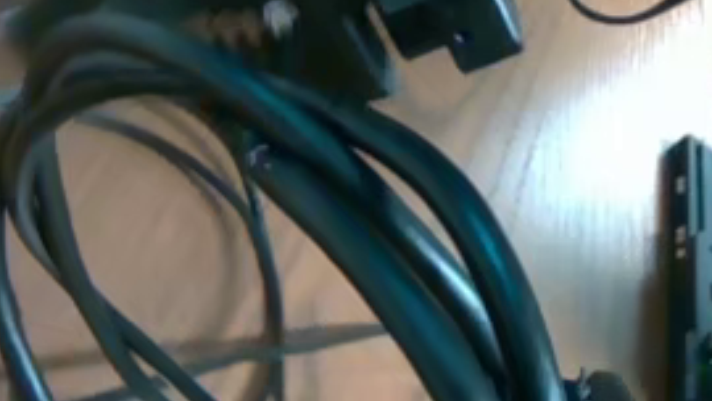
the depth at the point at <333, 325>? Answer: Approximately 386 mm
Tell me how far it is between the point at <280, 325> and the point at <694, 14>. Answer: Approximately 562 mm
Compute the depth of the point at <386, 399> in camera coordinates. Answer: Approximately 379 mm
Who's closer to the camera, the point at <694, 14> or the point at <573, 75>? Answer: The point at <573, 75>
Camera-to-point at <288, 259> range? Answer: Approximately 392 mm
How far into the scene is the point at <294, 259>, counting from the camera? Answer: Approximately 394 mm
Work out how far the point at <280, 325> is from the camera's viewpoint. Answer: Approximately 375 mm
